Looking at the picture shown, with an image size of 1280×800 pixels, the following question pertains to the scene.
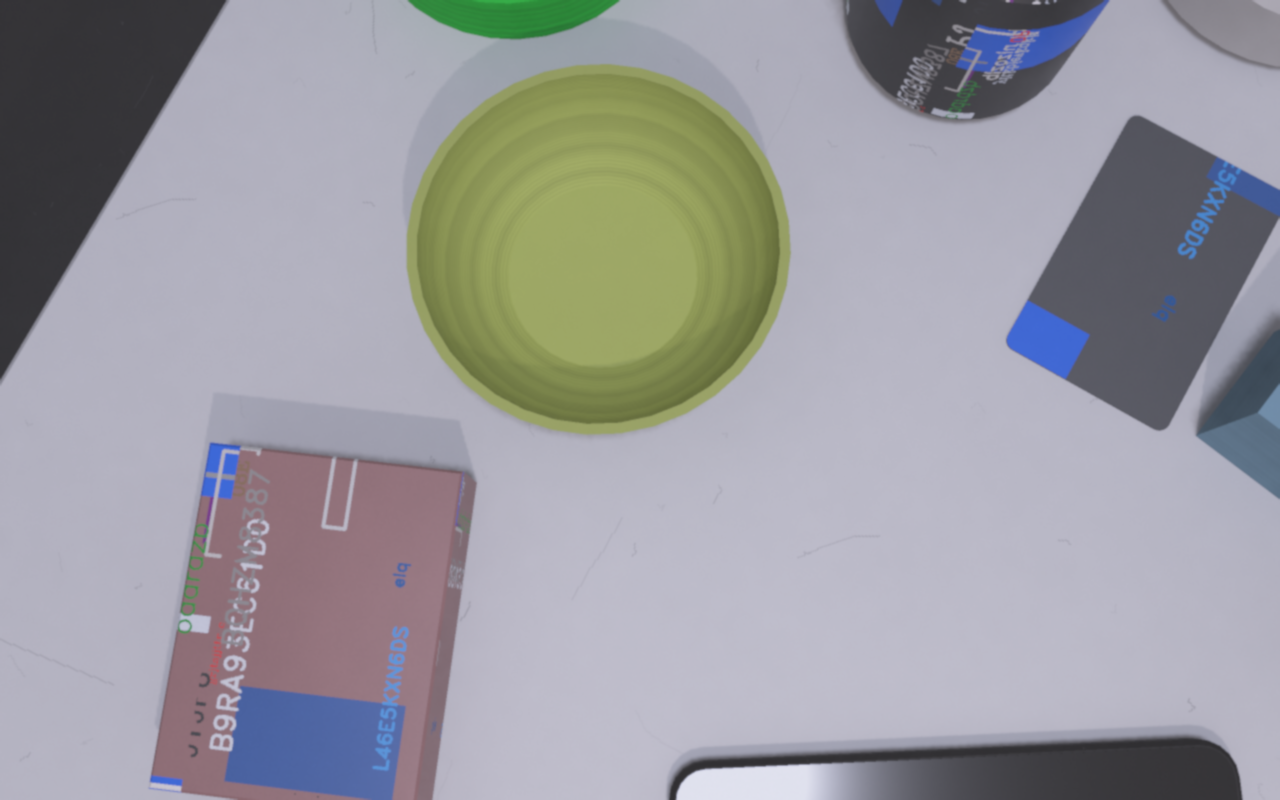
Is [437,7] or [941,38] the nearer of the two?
[941,38]

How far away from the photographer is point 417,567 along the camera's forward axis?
35.5 centimetres

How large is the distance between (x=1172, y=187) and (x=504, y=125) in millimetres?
205

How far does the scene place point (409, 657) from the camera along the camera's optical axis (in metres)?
0.35

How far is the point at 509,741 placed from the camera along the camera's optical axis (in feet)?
1.23

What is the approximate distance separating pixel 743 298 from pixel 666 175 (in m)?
0.05

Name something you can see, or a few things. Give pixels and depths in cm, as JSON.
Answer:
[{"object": "bowl", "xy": [598, 249], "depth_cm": 39.6}, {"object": "box", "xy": [315, 629], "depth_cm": 35.2}]

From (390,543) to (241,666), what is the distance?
0.05m

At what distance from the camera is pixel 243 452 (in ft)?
1.19

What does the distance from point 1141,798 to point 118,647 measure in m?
0.29

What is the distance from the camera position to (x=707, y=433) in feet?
1.28

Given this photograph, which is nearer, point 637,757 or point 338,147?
point 637,757

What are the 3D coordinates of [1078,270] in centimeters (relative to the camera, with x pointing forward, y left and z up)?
(39.6, -13.3, 3.9)

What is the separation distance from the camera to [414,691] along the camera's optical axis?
13.74 inches

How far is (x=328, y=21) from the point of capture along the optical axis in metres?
0.41

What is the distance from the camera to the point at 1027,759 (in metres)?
0.36

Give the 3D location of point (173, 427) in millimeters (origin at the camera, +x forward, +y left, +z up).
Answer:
(392, 140, -8)

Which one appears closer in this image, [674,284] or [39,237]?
[674,284]
